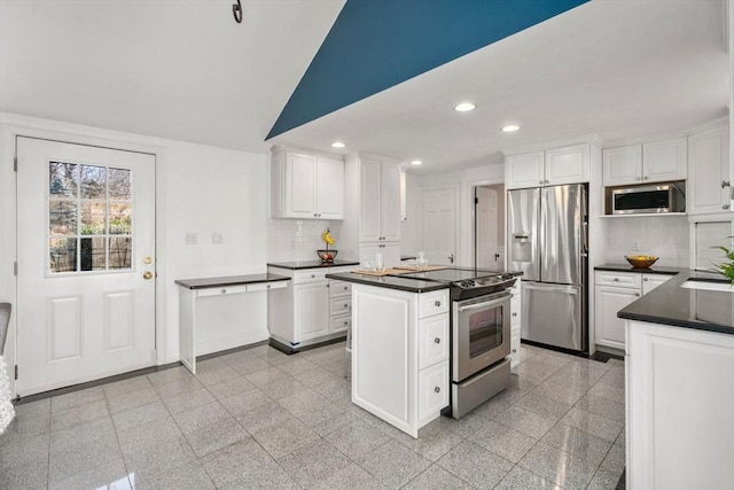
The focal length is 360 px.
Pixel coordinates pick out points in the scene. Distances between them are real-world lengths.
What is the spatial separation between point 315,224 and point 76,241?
98.4 inches

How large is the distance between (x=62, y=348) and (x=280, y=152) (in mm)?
2783

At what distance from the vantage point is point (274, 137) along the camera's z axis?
3824 mm

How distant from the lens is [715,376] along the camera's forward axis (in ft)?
4.50

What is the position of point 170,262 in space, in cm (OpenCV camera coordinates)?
(-200, 17, 362)

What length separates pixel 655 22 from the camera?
5.75 ft

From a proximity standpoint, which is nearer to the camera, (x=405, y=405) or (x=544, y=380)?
(x=405, y=405)

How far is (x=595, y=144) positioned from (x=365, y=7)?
2807mm

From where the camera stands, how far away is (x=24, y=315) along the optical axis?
292 centimetres

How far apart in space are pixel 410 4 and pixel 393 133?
1413mm

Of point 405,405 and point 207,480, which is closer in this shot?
point 207,480

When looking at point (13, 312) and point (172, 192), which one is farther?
point (172, 192)

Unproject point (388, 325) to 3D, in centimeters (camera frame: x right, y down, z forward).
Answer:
(14, 54, 242)

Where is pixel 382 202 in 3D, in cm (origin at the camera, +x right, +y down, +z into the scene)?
(21, -57, 477)

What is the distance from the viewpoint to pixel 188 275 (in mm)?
3756

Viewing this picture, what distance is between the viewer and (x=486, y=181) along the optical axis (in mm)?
5262

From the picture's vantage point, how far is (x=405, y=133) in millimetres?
3600

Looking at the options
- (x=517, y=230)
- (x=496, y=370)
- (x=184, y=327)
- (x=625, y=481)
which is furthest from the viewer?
(x=517, y=230)

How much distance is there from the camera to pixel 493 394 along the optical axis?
2.77m

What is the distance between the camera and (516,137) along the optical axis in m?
3.76

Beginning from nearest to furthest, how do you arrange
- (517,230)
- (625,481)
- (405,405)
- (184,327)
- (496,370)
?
(625,481) < (405,405) < (496,370) < (184,327) < (517,230)

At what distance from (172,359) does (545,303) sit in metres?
4.07

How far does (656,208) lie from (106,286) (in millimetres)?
5486
